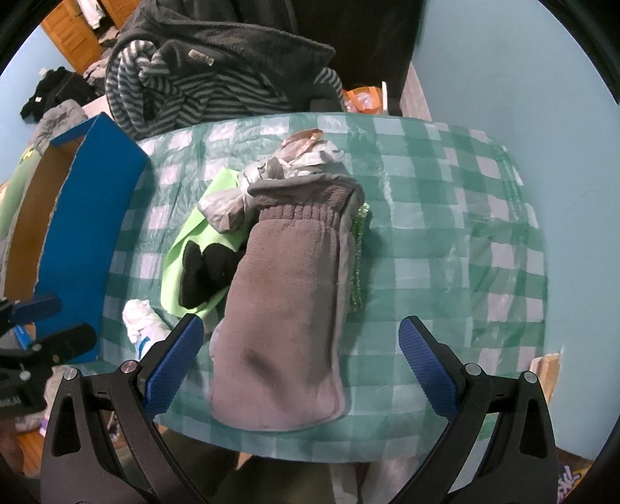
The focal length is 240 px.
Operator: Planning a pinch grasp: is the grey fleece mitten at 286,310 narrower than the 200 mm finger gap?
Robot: Yep.
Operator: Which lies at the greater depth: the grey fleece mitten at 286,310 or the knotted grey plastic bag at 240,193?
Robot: The knotted grey plastic bag.
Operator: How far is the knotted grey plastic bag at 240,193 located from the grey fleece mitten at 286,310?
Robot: Looks like 11 cm.
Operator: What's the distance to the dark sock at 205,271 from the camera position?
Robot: About 18 cm.
